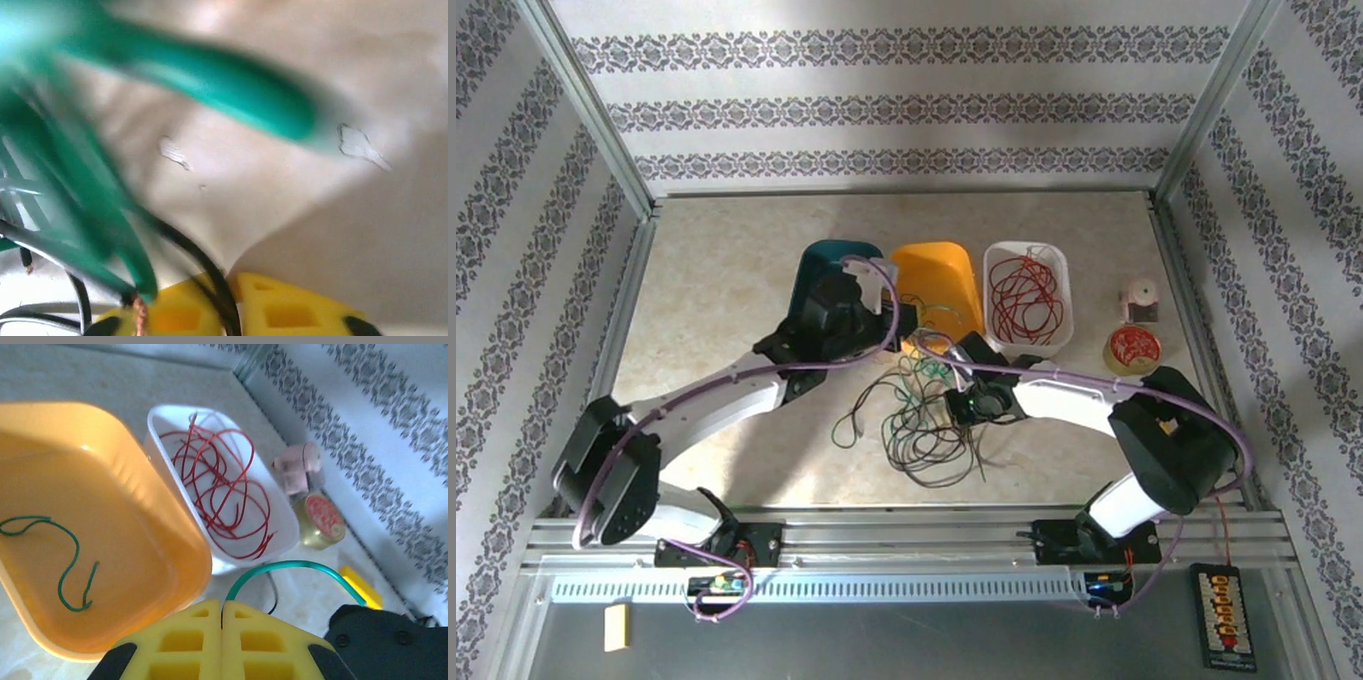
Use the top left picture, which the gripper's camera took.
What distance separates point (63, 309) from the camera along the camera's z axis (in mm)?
106

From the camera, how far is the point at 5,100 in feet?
0.283

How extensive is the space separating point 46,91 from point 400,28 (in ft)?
0.311

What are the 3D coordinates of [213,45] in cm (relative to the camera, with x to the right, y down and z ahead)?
(-0.3, -3.3, 8.1)

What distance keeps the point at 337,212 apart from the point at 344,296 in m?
0.024

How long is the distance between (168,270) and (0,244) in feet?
0.198

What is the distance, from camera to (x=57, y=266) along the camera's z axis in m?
0.103

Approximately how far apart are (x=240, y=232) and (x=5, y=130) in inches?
2.87

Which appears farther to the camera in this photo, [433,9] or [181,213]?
[181,213]

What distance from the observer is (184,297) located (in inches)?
2.86

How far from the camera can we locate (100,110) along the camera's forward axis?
0.091 m

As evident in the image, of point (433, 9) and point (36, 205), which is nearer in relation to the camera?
point (433, 9)

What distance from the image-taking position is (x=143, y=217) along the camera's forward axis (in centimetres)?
9.2

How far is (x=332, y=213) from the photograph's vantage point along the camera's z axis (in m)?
0.081

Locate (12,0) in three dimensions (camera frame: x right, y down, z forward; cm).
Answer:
(-5.7, -4.5, 8.3)

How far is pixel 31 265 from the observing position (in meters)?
0.106

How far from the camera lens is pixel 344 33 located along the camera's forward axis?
0.242 feet

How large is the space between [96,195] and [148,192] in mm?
15

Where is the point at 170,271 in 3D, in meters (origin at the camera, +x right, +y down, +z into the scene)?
(-0.016, 0.031, 0.092)

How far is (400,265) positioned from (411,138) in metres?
0.034
